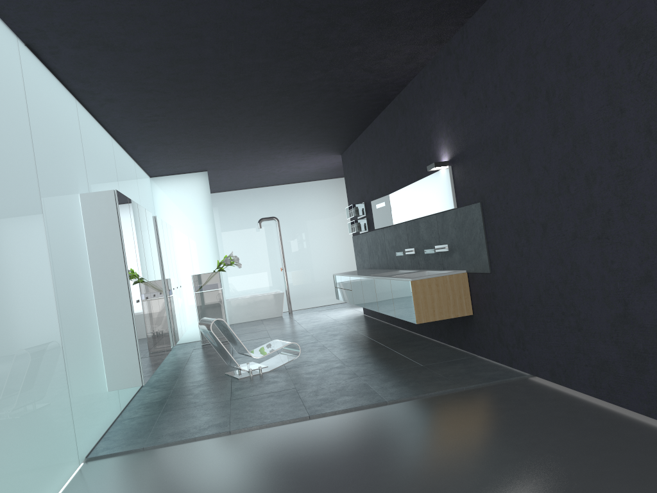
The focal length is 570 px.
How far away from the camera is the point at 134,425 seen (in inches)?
240

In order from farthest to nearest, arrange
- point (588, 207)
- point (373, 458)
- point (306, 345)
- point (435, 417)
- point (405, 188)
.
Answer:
1. point (306, 345)
2. point (405, 188)
3. point (435, 417)
4. point (588, 207)
5. point (373, 458)

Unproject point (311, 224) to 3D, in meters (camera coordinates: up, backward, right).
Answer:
(1.02, -17.12, -0.51)

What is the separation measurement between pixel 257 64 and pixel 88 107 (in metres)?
2.34

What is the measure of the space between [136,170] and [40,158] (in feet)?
19.4

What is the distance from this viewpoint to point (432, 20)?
5.96 metres

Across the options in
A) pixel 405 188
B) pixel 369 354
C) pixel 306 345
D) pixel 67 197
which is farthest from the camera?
pixel 306 345

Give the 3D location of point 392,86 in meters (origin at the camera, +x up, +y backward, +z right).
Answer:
(2.49, -8.20, 0.93)

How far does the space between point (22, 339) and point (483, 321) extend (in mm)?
4873

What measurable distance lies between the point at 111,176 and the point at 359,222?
517 centimetres

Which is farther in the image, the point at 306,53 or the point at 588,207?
the point at 306,53

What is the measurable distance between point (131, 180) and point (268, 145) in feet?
8.75

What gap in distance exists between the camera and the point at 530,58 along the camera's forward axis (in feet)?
16.5

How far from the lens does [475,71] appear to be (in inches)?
240

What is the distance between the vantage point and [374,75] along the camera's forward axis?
7.55 m

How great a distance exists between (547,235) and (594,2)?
195 cm

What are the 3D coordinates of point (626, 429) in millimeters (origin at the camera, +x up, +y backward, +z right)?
(-1219, -4059, 2127)

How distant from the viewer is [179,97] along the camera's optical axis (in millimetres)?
7301

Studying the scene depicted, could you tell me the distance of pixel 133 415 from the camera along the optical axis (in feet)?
21.5

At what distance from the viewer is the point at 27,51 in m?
5.18

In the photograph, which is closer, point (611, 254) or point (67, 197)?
point (611, 254)

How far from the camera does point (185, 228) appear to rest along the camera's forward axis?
1278 centimetres

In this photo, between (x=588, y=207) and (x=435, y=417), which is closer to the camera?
(x=588, y=207)
